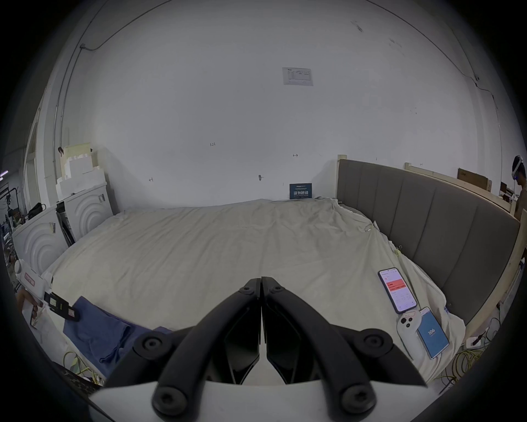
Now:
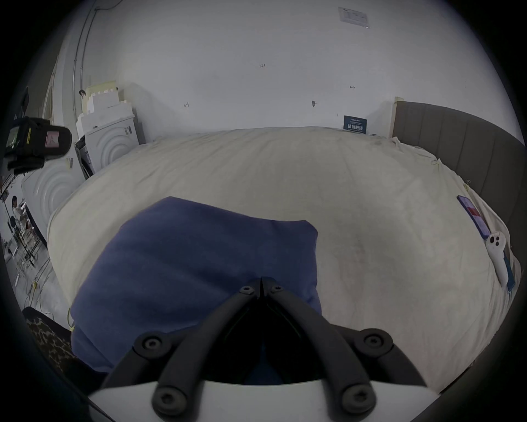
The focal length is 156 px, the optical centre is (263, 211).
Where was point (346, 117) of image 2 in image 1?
[291, 185]
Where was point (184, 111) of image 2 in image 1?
[149, 185]
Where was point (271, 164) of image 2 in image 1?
[203, 276]
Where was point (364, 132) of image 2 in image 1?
[310, 196]
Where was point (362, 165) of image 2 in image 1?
[274, 267]
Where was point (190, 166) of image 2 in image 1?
[151, 273]
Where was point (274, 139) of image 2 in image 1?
[215, 235]
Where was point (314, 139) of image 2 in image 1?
[249, 230]
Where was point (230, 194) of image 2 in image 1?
[174, 308]
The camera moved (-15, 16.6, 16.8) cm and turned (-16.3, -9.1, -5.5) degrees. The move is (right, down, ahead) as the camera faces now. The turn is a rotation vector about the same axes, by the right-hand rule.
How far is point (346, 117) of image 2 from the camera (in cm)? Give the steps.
In image 1: (291, 185)
Lens distortion: too large to triangulate
Depth by eye: about 85.5 cm
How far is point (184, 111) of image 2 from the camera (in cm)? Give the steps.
In image 1: (149, 185)
Lens distortion: too large to triangulate
Depth by eye: about 101.5 cm
